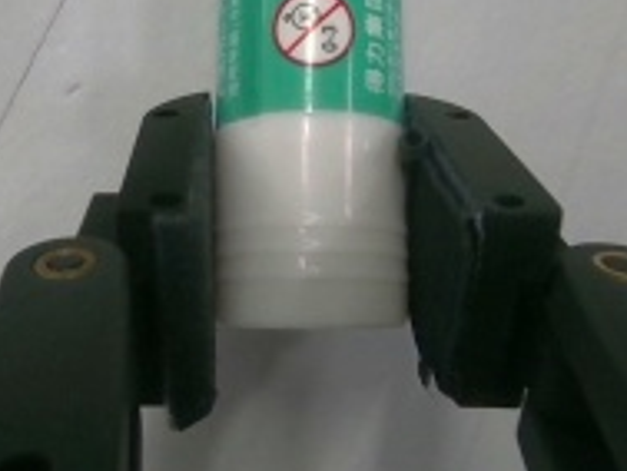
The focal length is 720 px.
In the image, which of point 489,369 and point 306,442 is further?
point 306,442

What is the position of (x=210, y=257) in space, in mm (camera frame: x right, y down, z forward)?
(-11, 2, 79)

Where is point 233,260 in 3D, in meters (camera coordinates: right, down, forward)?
(-0.009, 0.003, 0.084)

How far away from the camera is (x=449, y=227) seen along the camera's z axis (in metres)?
0.08

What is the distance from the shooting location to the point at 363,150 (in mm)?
84

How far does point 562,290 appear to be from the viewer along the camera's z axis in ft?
0.24

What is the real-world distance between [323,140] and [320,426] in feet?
0.18

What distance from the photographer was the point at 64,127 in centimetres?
11.8

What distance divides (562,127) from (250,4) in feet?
0.23

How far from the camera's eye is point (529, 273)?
0.247ft

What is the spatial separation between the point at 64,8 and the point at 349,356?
3.01 inches

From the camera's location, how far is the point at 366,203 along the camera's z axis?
3.30 inches

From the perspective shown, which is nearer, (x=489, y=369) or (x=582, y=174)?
(x=489, y=369)

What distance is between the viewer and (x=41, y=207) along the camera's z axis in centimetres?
11.6

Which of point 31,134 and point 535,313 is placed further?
point 31,134

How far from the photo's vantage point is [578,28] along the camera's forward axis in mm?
135

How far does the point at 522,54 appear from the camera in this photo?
132 millimetres

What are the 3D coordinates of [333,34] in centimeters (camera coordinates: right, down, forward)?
(0.2, -2.3, 8.3)

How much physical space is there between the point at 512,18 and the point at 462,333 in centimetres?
7.7

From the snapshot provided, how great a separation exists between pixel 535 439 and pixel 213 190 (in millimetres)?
46

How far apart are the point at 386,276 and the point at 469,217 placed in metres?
0.02
